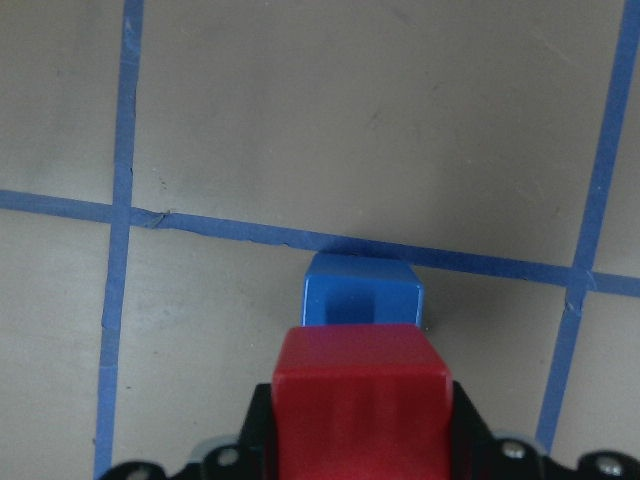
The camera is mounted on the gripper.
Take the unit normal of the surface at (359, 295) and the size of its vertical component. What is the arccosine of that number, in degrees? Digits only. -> 1
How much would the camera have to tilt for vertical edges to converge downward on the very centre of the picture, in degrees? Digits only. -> 9
